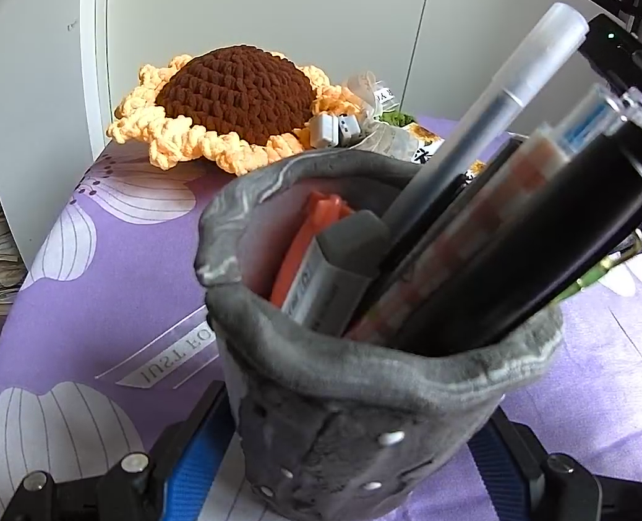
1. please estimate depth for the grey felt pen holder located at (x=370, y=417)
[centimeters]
5.0 cm
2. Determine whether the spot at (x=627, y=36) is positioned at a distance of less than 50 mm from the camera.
nope
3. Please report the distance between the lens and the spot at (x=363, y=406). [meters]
0.048 m
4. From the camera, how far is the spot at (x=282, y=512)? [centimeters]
10.3 cm
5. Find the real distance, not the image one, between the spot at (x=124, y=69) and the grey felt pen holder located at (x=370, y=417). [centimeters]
66.6 cm
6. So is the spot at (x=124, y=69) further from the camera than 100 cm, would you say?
nope
